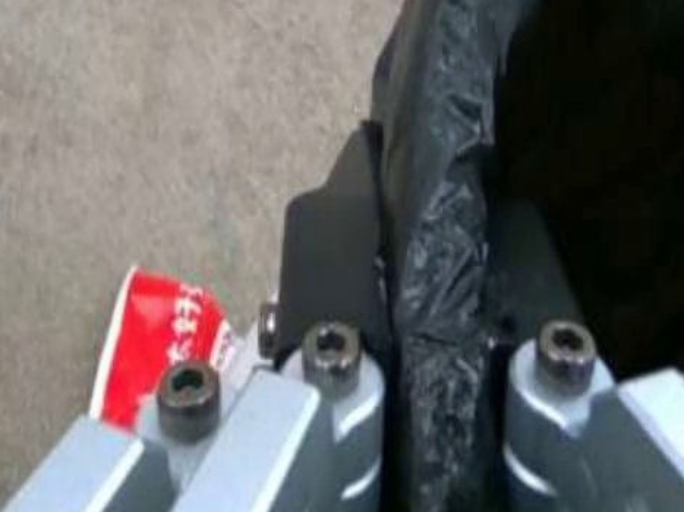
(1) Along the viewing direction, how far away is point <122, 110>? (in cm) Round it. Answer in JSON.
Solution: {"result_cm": 57}
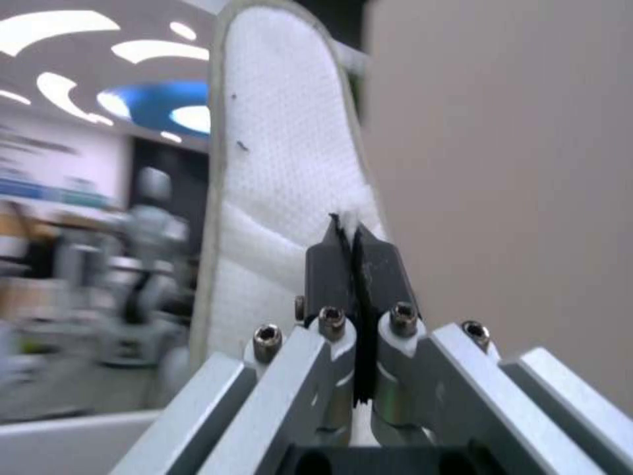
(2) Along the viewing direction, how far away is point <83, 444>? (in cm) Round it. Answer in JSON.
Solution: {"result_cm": 60}
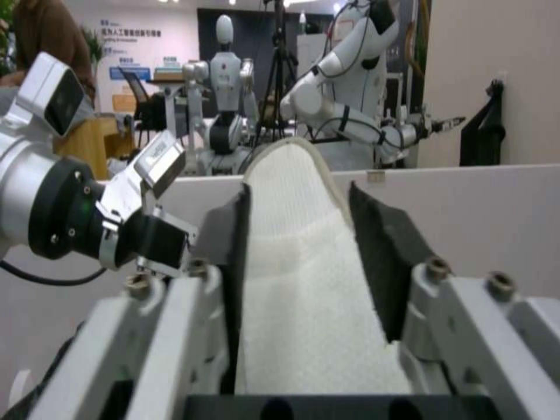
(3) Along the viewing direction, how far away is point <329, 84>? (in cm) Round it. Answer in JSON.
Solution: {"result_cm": 102}
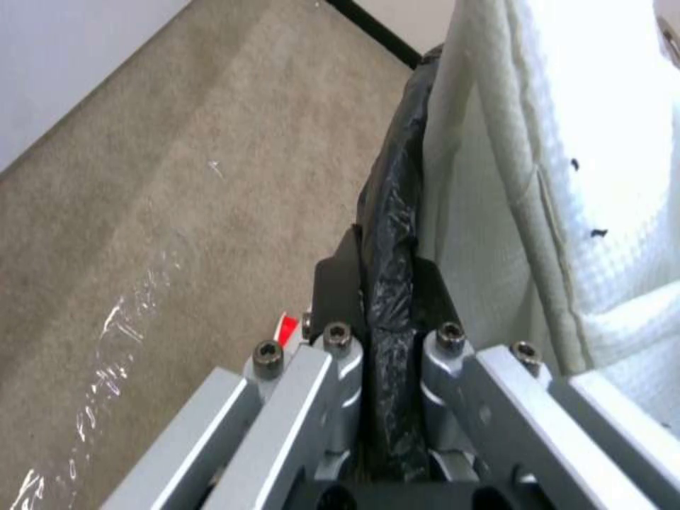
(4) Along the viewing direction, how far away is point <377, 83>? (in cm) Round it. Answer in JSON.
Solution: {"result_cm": 109}
